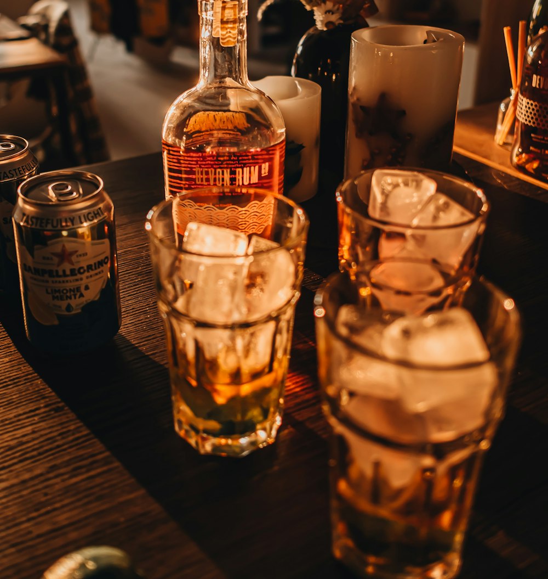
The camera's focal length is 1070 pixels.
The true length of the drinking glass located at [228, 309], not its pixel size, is 15.6 centimeters.
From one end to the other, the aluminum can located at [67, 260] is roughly 11.5 centimeters.
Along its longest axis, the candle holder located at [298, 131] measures 10.1 centimeters.
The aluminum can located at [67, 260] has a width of 6.3 centimeters.
